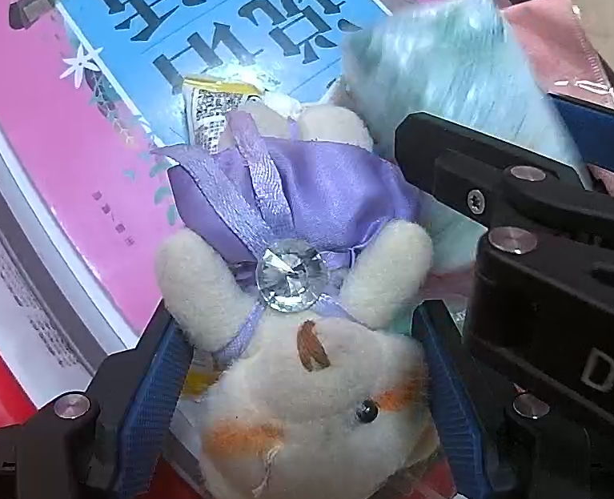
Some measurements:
### Report the depth value at the plush bunny near column 317, row 400. Measure in inches. Number only.
3.6

### Depth of the spot at column 354, row 62 from the viewer? Measure in inches. Number only.
5.3

### Find the depth of the spot at column 591, row 198. Measure in inches. Number only.
2.9

### How far does the spot at column 226, row 372 lie from the point of view of this shot? Measure in inches. Number only.
4.0

